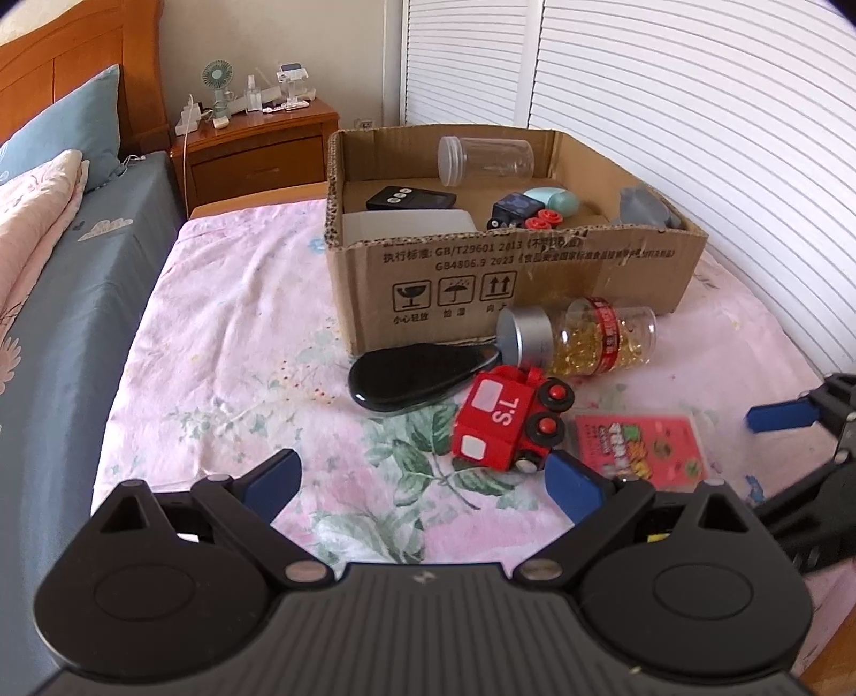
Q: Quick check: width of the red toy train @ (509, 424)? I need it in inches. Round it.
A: 2in
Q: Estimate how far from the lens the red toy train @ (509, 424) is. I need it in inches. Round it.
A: 7in
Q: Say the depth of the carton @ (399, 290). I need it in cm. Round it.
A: 20cm
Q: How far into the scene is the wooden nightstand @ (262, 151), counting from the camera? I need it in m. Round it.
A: 0.91m
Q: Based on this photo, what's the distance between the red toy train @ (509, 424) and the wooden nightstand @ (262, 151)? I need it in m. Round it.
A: 1.05m
